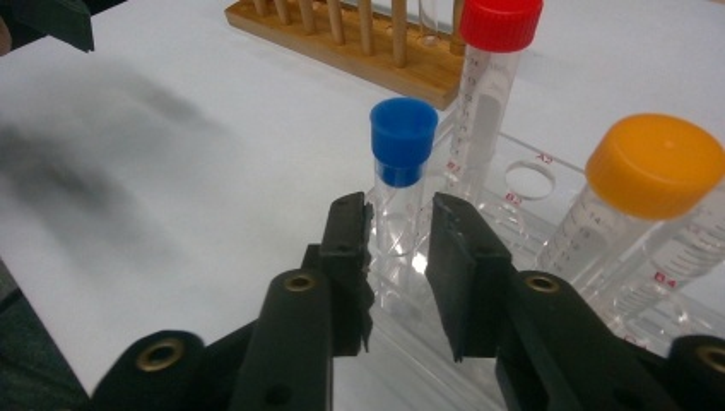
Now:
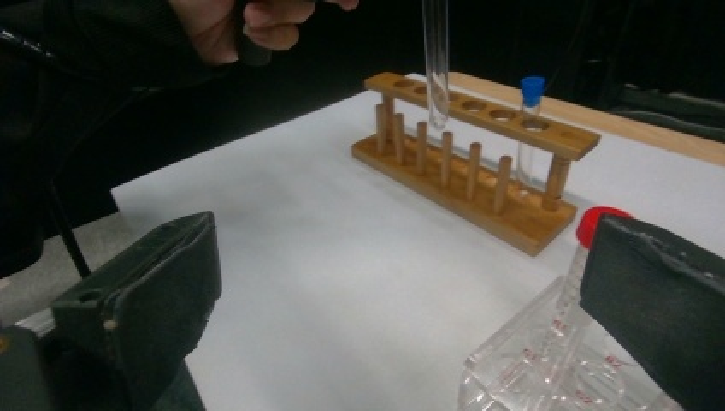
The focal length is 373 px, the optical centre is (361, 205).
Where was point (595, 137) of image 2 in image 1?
out of view
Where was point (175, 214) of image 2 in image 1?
[1, 127]
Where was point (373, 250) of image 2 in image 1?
[260, 131]
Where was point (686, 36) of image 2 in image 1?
out of view
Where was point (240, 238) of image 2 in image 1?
[93, 143]
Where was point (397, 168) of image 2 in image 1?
[282, 30]
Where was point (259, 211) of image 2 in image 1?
[116, 107]
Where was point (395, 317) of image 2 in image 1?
[288, 201]
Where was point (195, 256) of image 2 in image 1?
on the gripper
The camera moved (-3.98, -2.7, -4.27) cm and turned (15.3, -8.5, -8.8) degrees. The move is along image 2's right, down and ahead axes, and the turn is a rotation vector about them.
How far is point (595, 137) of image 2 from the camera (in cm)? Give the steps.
In image 1: out of view, so can't triangulate
Estimated depth ≈ 27.9 cm
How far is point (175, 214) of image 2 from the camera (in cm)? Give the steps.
In image 1: (1, 127)
Lens distortion: small
Corrected for the turn = (1, 127) rotated by (-15.3, 8.5, 8.8) degrees = (111, 188)
Parallax in x = 111 - 175 = -64 px
Pixels from centre = 111 - 361 = -250 px
Depth = (focal length · move right - pixels from centre · move ahead) / parallax = (373 · (-3.98) - (-250) · (-4.27)) / (-64) = (-1484.54 - 1067.5) / (-64) = -2552.04 / (-64) = 39.9 cm
